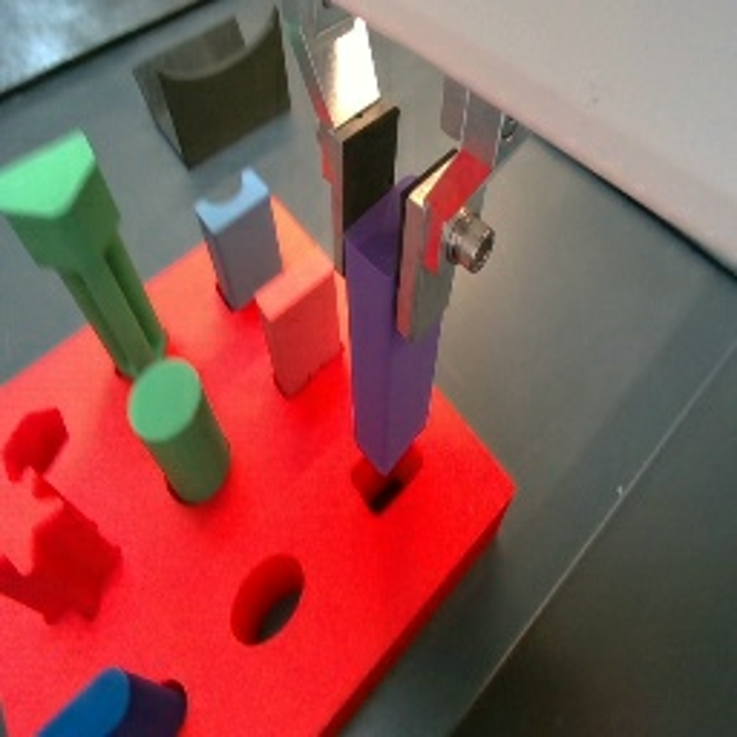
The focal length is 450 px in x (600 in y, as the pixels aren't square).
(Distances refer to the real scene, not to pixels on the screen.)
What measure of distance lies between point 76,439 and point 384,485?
0.18 meters

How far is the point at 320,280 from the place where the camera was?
0.23m

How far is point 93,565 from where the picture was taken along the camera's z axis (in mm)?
206

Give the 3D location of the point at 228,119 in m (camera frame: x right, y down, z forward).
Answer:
(-0.127, -0.183, 0.434)

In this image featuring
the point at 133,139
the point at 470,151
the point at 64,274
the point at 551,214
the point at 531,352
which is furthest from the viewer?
the point at 133,139

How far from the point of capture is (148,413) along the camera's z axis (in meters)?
0.20

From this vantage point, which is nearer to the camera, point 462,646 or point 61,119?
point 462,646

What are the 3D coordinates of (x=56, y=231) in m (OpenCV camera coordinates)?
(-0.126, -0.044, 0.185)

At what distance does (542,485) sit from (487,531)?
7.1 centimetres

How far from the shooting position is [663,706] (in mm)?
146

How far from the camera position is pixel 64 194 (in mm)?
185

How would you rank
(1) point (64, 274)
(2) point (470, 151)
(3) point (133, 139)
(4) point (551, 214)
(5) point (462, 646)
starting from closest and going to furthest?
1. (2) point (470, 151)
2. (1) point (64, 274)
3. (5) point (462, 646)
4. (4) point (551, 214)
5. (3) point (133, 139)

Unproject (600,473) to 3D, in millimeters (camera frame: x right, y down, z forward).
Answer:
(152, 48, 284)

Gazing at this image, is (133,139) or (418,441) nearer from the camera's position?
(418,441)

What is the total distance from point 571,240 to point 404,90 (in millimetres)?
218

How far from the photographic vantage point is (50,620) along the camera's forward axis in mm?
206

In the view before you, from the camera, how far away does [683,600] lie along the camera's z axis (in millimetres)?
172

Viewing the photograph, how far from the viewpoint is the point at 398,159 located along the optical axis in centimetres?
42.8

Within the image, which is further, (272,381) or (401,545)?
(272,381)

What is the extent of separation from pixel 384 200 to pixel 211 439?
4.86 inches

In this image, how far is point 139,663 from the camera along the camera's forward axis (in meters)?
0.20

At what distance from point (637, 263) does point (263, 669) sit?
0.35 m

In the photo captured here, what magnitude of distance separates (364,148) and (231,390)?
0.16 meters
